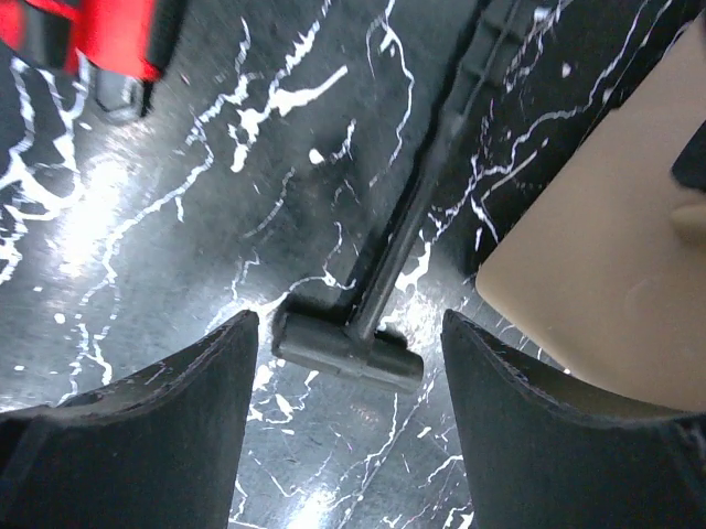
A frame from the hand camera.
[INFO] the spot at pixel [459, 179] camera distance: 20.8 centimetres
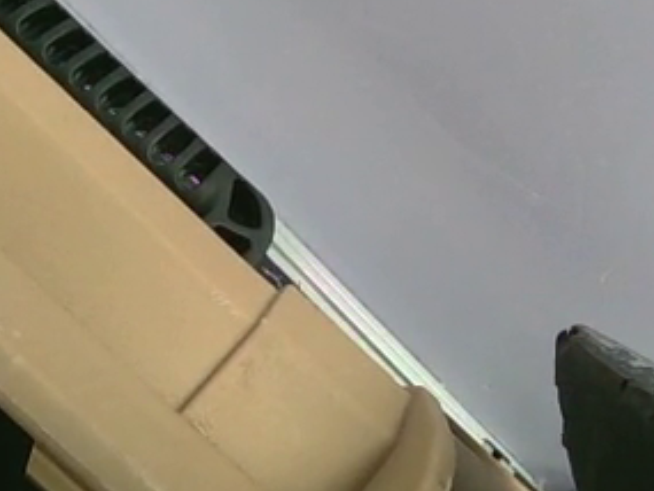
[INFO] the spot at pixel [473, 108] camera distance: 59.9 centimetres
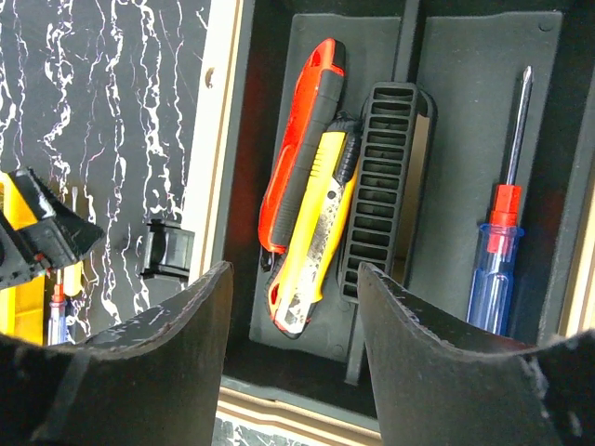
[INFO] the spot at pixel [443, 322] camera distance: 8.6 centimetres
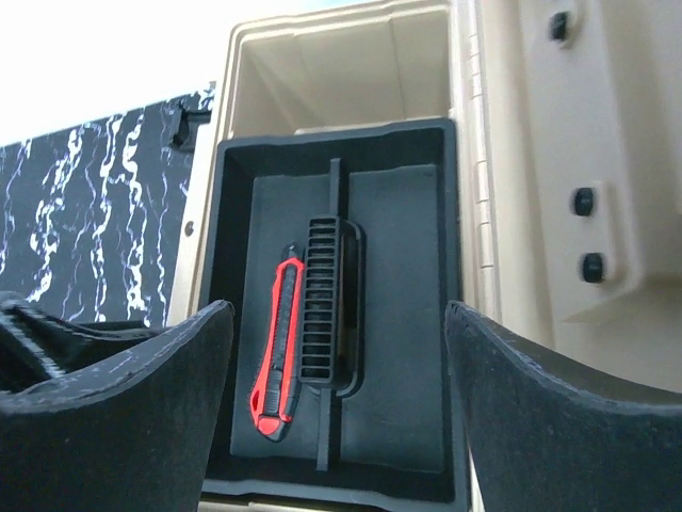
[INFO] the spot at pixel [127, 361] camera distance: 9.1 centimetres
